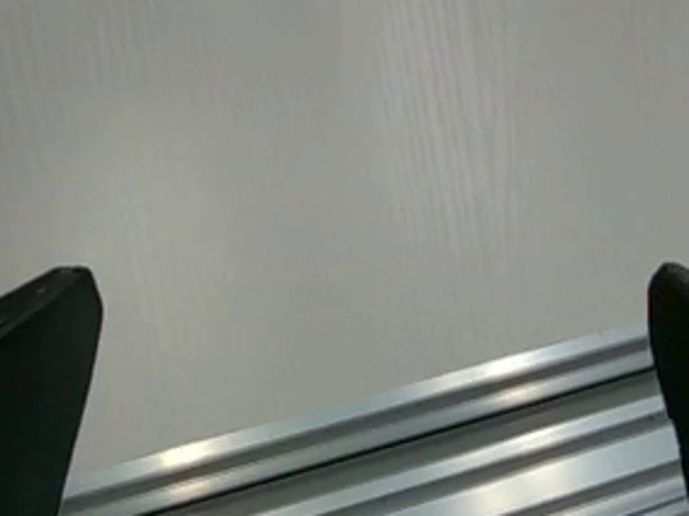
distance the spot at pixel column 113, row 488 to the spot at pixel column 244, row 186 (m):
0.140
distance the spot at pixel column 251, row 419 to the spot at pixel column 605, row 144 (m):
0.198
distance the spot at pixel column 159, row 278 to the spot at pixel column 144, row 468 (m):
0.085
distance camera to the spot at pixel column 159, row 278 (m):
0.386
measured depth of the spot at pixel column 113, row 488 (m):
0.411
the spot at pixel column 144, row 468 distance to camera (m):
0.412
